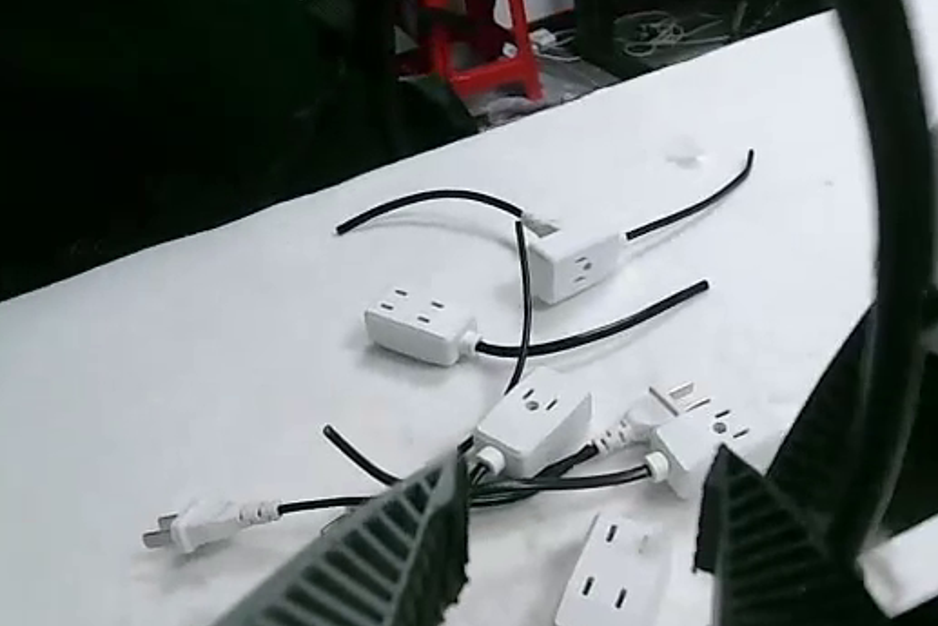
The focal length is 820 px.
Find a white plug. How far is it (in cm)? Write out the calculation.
Position in the image: (541, 418)
Endpoints: (504, 396), (562, 454)
Apparent span = √((562 - 504)² + (454 - 396)²) = 82 px
Physical span ≈ 3.4 cm
Distance = focal length × physical span / apparent span = 820 × 3.4 / 82 = 34.0 cm
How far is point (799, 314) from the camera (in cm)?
39.4
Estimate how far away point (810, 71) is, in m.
0.590
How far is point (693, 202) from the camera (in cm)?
47.8
